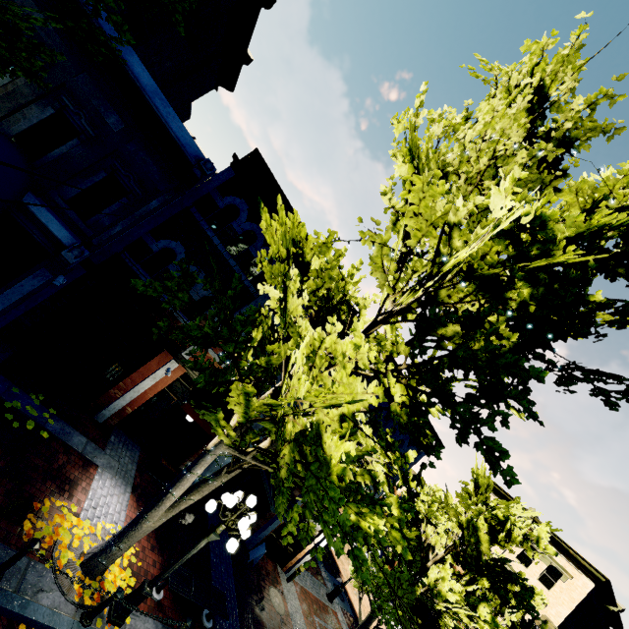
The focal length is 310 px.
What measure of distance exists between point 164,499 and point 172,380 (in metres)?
4.82

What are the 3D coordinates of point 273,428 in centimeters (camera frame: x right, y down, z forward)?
(-84, 235, 646)

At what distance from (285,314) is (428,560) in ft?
46.8

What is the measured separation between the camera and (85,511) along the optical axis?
25.6ft

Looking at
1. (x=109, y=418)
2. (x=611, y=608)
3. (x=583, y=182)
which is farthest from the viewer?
(x=611, y=608)

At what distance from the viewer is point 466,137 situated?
753 cm

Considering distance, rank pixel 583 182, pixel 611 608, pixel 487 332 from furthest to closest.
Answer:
pixel 611 608
pixel 583 182
pixel 487 332

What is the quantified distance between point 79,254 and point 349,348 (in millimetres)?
7514

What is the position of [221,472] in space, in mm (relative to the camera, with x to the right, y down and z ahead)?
(-2286, 3883, 7742)

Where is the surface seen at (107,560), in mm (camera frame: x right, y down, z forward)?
(-4530, 5391, 6887)

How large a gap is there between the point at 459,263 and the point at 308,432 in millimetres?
3899

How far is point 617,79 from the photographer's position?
5.96 meters

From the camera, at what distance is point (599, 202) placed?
19.2 feet

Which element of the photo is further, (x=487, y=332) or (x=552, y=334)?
(x=552, y=334)

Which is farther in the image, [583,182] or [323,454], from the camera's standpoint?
[583,182]

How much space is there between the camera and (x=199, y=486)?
7.59 meters

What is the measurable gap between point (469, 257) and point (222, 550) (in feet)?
42.7

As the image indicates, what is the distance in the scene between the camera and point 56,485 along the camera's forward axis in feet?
25.0

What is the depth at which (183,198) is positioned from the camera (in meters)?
9.68

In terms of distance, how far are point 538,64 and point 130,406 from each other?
14715mm

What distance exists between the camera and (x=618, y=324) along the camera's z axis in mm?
7398

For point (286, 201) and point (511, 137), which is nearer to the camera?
point (511, 137)

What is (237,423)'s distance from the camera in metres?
7.09
